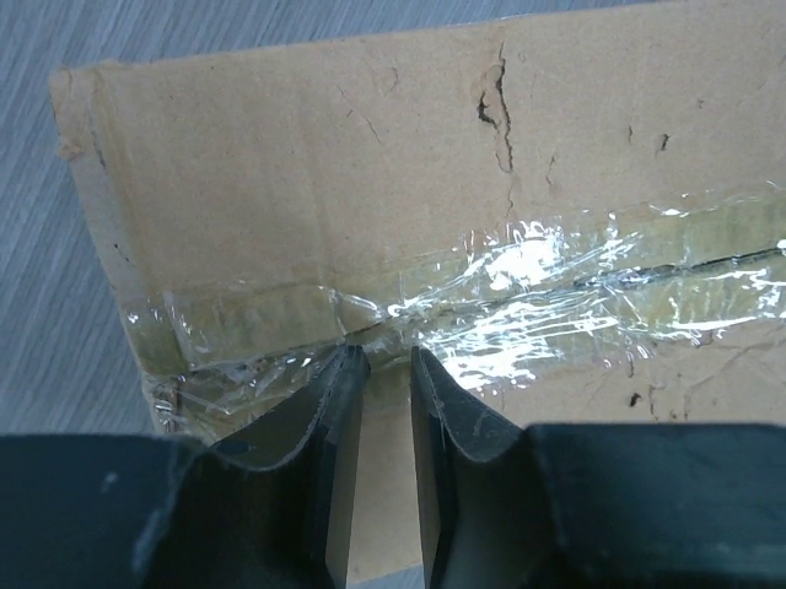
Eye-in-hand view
Q: how much to nudge the hand left or right for the box @ x=265, y=184
Measure in cm.
A: left by 3.0 centimetres
Q: Determine the axial distance between the fingertips and the box @ x=265, y=184. Measure in cm.
A: 2.1 centimetres
